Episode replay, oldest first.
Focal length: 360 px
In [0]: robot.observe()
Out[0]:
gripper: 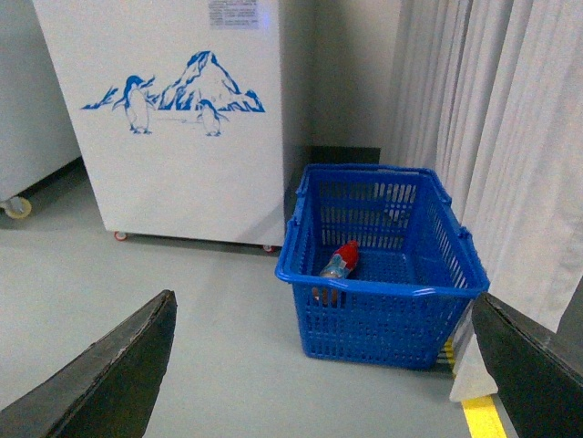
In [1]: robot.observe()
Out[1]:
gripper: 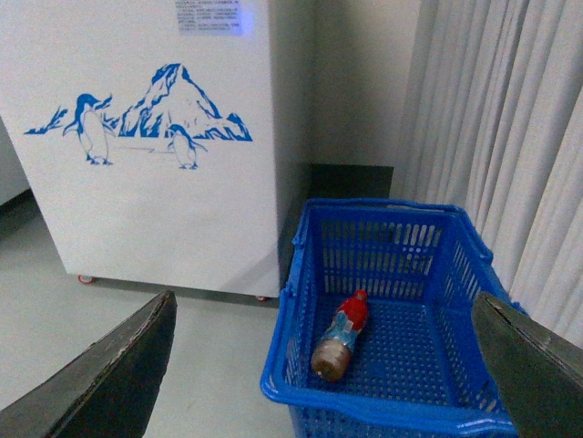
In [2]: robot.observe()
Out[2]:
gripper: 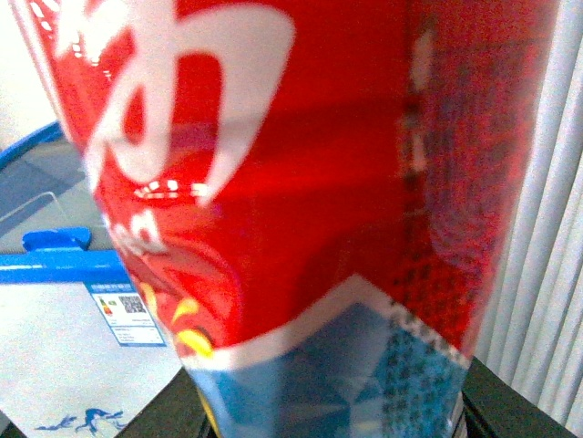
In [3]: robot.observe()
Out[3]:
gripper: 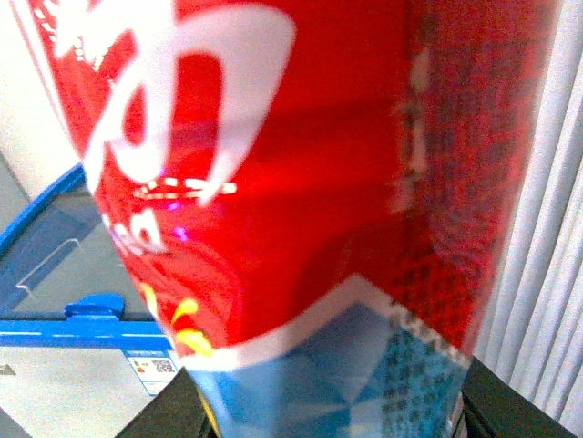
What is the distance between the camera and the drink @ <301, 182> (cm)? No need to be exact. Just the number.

5

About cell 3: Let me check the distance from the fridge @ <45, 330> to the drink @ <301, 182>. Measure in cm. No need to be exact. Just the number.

61

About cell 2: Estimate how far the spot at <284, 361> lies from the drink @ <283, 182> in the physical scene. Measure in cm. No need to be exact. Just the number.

3

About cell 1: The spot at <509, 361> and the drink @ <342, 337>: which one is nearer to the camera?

spot at <509, 361>

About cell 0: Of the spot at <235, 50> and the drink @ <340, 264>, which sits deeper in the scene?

drink @ <340, 264>

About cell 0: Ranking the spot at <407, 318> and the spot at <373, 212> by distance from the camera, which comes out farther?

spot at <373, 212>

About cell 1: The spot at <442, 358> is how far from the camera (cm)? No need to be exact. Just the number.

68

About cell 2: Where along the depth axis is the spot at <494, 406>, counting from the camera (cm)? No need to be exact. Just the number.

6

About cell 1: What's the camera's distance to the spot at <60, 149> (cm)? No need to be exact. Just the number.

65

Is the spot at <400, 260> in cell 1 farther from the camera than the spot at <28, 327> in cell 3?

yep

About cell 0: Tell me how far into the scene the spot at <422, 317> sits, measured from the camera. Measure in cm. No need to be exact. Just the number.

61

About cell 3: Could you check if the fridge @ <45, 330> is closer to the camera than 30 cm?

nope

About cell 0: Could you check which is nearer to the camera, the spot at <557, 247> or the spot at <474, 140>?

spot at <557, 247>

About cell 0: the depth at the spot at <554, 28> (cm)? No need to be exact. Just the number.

40

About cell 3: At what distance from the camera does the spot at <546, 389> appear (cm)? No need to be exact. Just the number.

54

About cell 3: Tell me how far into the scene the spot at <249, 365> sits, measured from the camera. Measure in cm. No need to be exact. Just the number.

6

